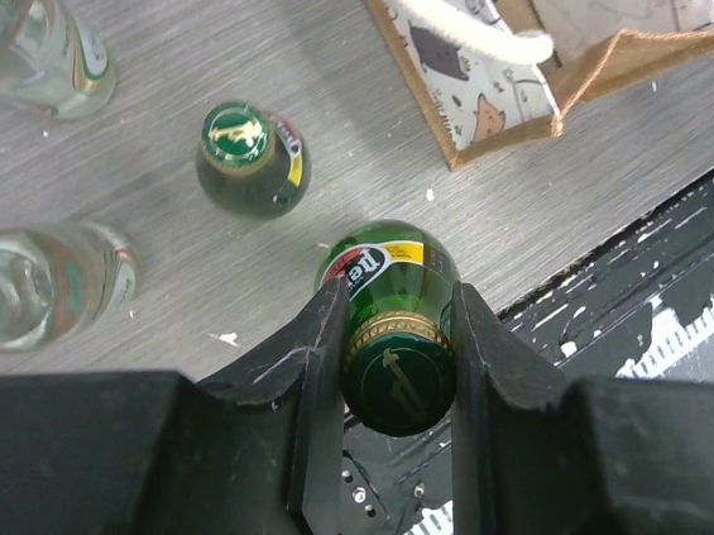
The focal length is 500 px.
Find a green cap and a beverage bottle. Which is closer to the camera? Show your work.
Green cap: pixel (399, 358), depth: about 9.2 cm
Beverage bottle: pixel (68, 272), depth: about 24.0 cm
Comparison: 9.2 < 24.0
Closer: green cap
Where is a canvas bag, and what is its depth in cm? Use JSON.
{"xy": [627, 6], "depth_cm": 33.0}
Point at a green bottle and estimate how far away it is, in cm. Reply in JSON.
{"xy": [399, 272], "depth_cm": 14.3}
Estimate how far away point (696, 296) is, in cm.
46.3
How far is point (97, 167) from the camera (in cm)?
34.5
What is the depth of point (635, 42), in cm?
27.3
